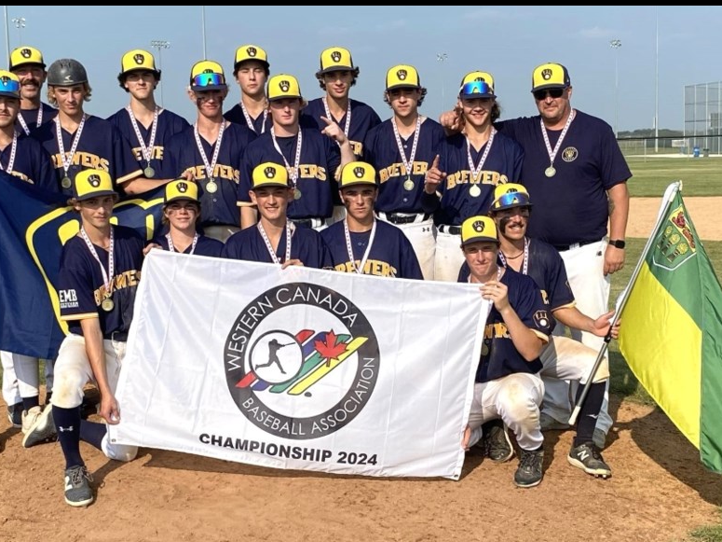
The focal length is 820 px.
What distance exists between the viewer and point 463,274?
5.95 metres

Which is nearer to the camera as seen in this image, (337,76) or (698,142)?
(337,76)

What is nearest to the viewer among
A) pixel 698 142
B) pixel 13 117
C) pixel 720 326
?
pixel 720 326

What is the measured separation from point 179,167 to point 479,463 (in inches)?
132

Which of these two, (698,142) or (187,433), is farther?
(698,142)

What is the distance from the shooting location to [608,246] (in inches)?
258

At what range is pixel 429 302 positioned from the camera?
560 centimetres

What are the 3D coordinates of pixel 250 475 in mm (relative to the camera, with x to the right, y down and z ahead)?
(-774, 1424, 5759)

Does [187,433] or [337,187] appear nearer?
[187,433]

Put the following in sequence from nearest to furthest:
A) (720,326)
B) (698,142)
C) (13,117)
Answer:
(720,326), (13,117), (698,142)

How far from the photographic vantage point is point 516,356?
5895 mm

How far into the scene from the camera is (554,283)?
606 cm

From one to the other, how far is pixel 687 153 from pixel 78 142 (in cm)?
6784

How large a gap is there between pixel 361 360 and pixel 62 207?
282cm

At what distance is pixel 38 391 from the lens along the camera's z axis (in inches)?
275

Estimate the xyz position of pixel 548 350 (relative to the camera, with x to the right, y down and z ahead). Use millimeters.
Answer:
(1461, 618, 6419)

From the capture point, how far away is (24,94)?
7.30 m

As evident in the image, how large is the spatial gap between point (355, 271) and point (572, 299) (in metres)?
1.61

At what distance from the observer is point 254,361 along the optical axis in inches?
220

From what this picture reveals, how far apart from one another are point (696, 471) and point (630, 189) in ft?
88.8

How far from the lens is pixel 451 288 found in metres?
5.59

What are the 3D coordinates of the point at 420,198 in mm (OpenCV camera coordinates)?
(501, -610, 6920)

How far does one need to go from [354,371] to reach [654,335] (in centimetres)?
203
